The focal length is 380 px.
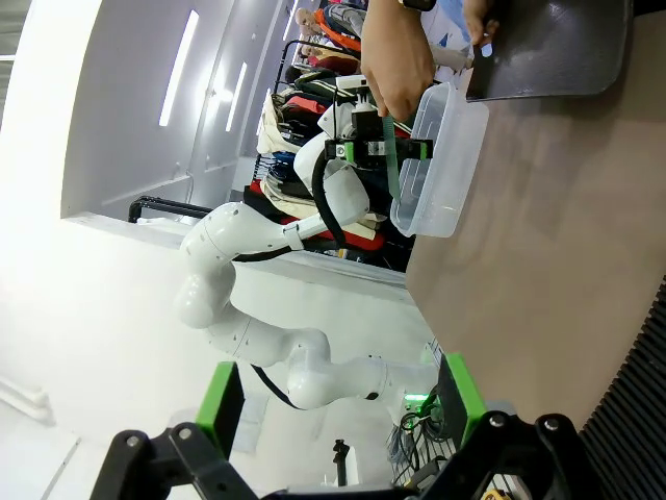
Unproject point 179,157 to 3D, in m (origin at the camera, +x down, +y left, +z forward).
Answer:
(-1.082, 1.653, 3.716)

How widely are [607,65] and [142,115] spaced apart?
304.8 cm

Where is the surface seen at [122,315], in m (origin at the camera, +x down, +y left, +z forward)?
(0.341, 1.278, 2.017)

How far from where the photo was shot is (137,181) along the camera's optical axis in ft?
9.337

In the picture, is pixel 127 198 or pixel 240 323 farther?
pixel 127 198

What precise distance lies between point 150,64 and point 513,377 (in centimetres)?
301.4

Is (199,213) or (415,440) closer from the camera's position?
(415,440)

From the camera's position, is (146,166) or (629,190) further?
(146,166)

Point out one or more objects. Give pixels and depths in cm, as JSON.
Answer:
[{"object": "box", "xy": [443, 155], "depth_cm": 67.8}]

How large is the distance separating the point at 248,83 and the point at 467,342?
6.009 metres

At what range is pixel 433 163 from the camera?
26.70 inches

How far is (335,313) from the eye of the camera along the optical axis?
2006 millimetres

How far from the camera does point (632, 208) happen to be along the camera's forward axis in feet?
0.974

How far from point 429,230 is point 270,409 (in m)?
1.883

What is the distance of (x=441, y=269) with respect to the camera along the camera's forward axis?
31.19 inches

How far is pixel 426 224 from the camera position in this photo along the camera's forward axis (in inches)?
28.71

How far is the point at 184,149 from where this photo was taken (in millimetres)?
3781

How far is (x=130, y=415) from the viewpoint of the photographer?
2.262m
